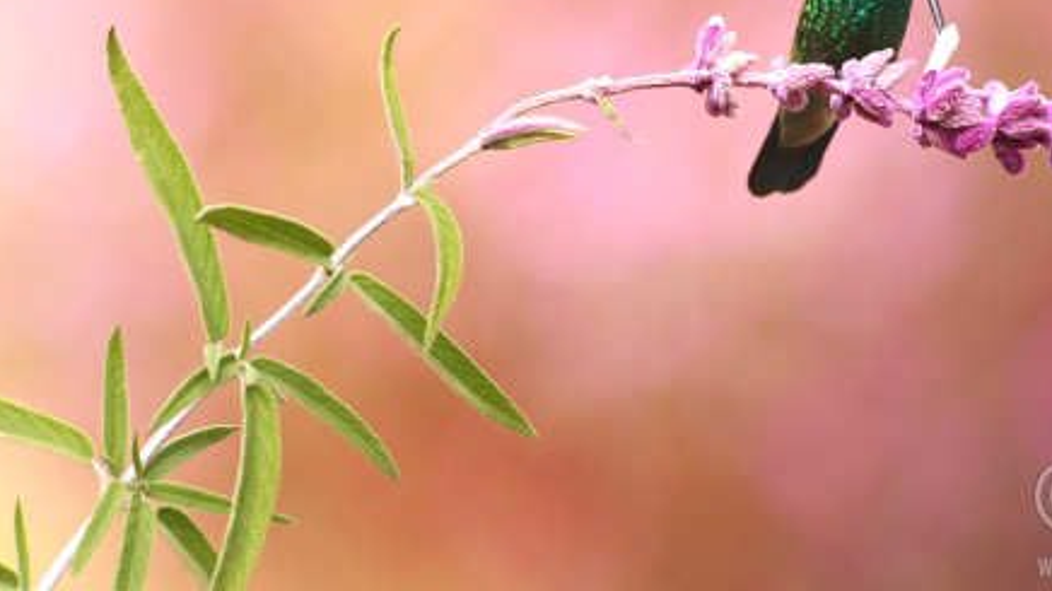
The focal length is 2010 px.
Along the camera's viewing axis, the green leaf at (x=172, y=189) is 52.8 cm out.
